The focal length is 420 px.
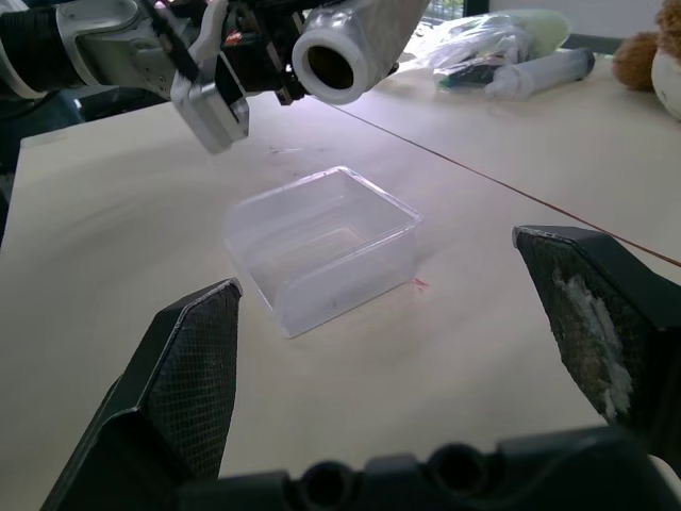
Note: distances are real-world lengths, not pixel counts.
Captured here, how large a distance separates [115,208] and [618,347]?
15.08 inches

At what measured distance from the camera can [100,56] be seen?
0.987ft

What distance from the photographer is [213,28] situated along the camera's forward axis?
0.225 metres

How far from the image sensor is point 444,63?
561mm

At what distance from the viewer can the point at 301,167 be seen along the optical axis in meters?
0.431

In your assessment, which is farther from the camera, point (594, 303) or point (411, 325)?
point (411, 325)

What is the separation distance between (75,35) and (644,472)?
1.229 ft

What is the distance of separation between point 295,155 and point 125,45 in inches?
7.96

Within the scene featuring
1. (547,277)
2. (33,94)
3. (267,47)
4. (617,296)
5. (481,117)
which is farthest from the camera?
(481,117)

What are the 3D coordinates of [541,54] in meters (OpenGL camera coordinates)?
(0.269, 0.261, -0.543)

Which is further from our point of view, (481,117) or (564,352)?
(481,117)

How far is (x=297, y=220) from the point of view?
33.0 cm

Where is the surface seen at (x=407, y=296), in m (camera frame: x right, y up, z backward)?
(0.044, -0.026, -0.258)

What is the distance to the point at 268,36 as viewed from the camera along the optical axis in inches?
8.85

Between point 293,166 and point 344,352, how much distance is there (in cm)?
26.2

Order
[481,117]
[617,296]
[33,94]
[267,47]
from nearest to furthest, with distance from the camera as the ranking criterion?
[617,296] < [267,47] < [33,94] < [481,117]

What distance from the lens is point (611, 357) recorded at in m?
0.065

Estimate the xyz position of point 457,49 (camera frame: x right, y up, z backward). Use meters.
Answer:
(0.159, 0.268, -0.544)

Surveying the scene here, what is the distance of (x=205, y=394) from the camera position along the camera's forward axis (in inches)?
2.95

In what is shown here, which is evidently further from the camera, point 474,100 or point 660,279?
point 474,100

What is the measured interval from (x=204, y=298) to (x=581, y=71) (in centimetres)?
59.0

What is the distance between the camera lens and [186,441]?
2.60 inches

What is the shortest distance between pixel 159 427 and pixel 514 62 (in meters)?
0.574
